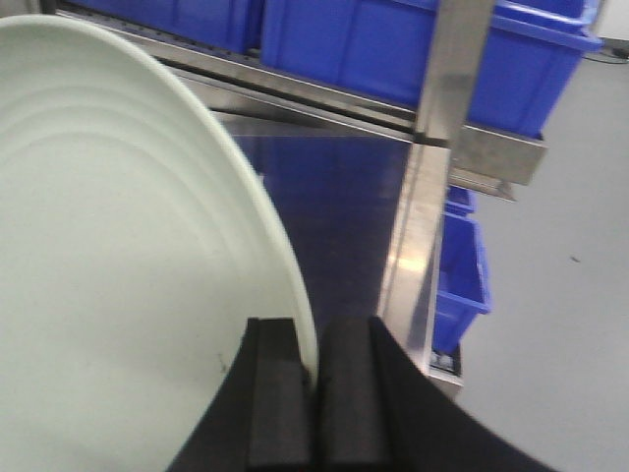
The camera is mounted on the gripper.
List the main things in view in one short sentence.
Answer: A pale round plate, dark gripper fingers, blue bins, a metal frame and a grey floor are in view.
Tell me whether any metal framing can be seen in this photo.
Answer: Yes, there is.
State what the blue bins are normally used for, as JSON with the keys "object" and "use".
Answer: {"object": "blue bins", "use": "storing and carrying items"}
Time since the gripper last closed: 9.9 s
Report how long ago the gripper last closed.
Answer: 9.9 s
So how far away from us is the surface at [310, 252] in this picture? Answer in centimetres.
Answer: approximately 45.4 centimeters
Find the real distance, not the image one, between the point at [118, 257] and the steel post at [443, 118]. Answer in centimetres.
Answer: approximately 57.8 centimeters
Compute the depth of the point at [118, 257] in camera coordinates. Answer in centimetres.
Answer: approximately 15.2 centimeters
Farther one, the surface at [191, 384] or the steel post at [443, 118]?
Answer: the steel post at [443, 118]
